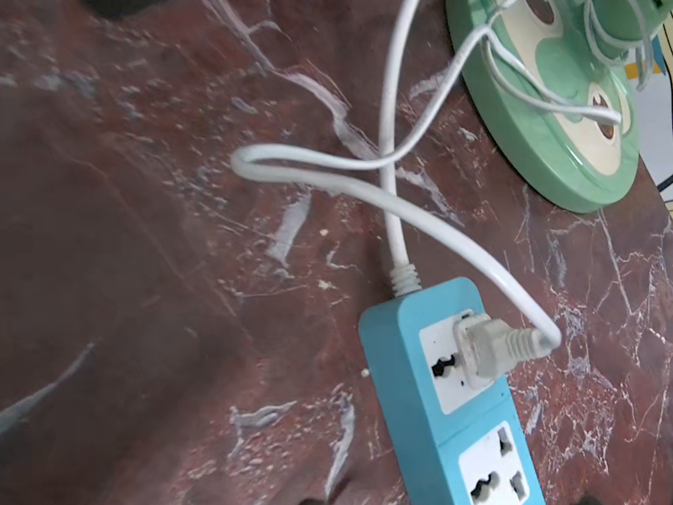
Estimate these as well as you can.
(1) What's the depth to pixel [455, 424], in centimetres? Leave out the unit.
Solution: 16.9
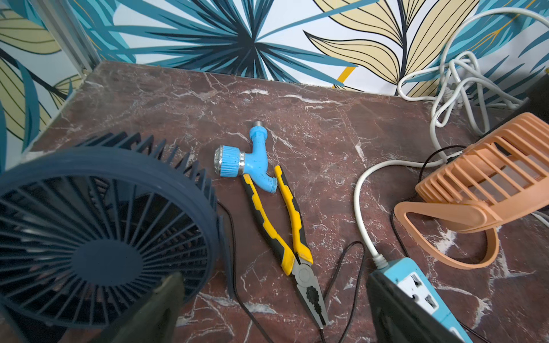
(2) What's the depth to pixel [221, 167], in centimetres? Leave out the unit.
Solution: 23.7
